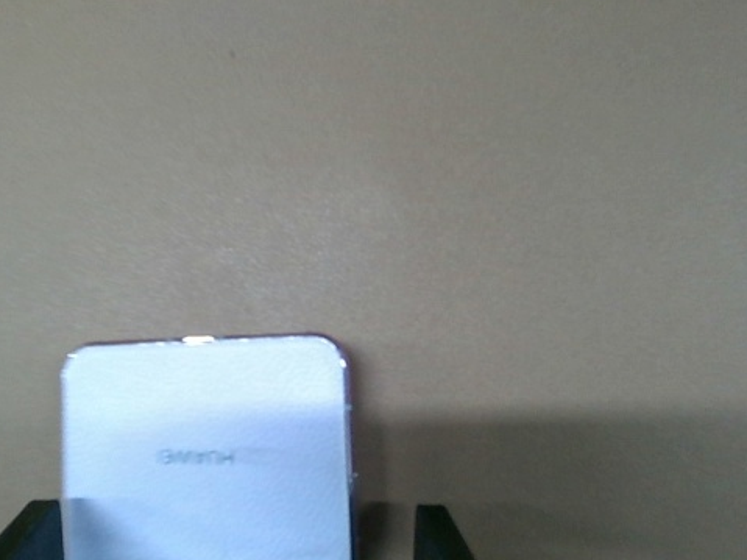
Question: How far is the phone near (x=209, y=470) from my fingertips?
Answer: Approximately 2.7 cm.

